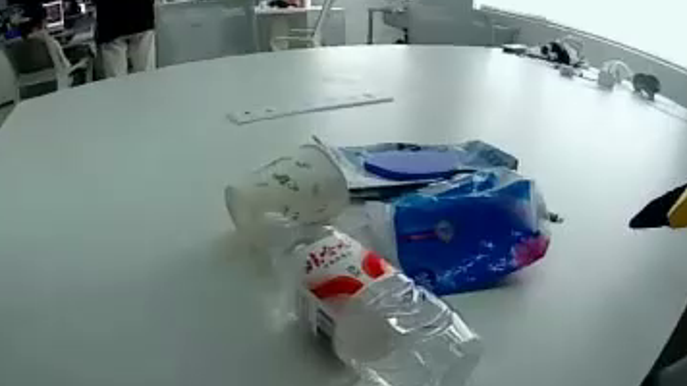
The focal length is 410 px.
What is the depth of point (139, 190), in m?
0.419
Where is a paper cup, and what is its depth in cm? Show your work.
Position in the image: (296, 188)
Opposite edges: (236, 223), (340, 171)
Apparent size = √((340 - 236)² + (223 - 171)²) = 116 px
Physical size ≈ 9.1 cm
Distance = focal length · physical size / apparent size = 410 · 9.1 / 116 = 32.2 cm
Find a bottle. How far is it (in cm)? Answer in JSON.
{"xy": [412, 350], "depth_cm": 19.9}
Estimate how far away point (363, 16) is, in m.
3.510
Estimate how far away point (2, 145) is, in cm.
58.8
